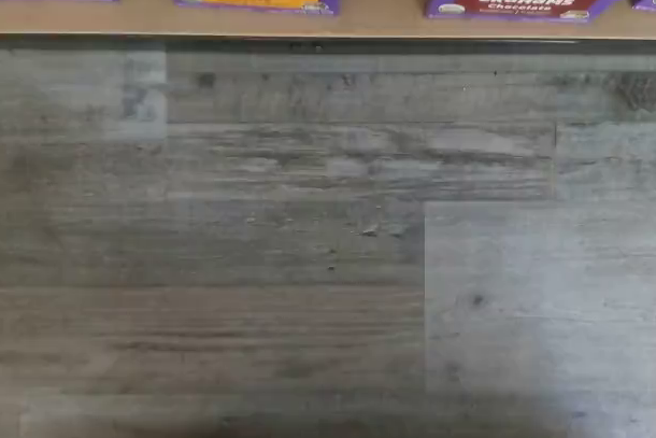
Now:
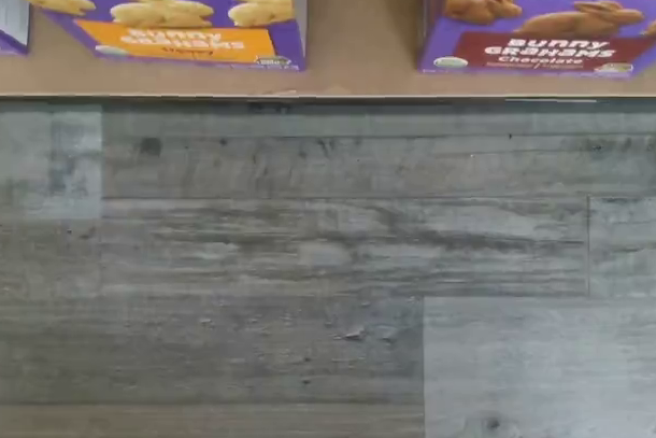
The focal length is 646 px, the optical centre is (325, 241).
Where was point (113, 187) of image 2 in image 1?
[176, 113]
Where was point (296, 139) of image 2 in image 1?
[323, 74]
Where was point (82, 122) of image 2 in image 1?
[150, 60]
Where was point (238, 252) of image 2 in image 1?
[277, 165]
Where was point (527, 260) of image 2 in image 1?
[507, 172]
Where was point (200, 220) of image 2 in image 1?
[246, 139]
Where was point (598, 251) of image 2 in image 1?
[562, 164]
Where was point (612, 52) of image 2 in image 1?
[572, 0]
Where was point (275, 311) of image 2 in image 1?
[307, 213]
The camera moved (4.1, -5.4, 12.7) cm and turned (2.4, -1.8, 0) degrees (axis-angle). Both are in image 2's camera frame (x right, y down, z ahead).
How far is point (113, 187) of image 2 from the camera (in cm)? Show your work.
Match in image 1: (176, 113)
Lens distortion: small
Without the rotation = (176, 113) rotated by (-2.4, 1.8, 0) degrees = (198, 142)
Disparity in x = 198 - 113 = 85 px
Pixels from centre = 198 - 325 = -127 px
Depth = (focal length × move right - pixels from centre × move ahead) / disparity = (646 × 4.1 - (-127) × 12.7) / 85 = (2648.6 - (-1612.9)) / 85 = 4261.5 / 85 = 50.1 cm
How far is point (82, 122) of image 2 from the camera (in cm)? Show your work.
Match in image 1: (150, 60)
Lens distortion: small
Without the rotation = (150, 60) rotated by (-2.4, 1.8, 0) degrees = (173, 90)
Disparity in x = 173 - 82 = 91 px
Pixels from centre = 173 - 325 = -152 px
Depth = (focal length × move right - pixels from centre × move ahead) / disparity = (646 × 4.1 - (-152) × 12.7) / 91 = (2648.6 - (-1930.4)) / 91 = 4579 / 91 = 50.3 cm
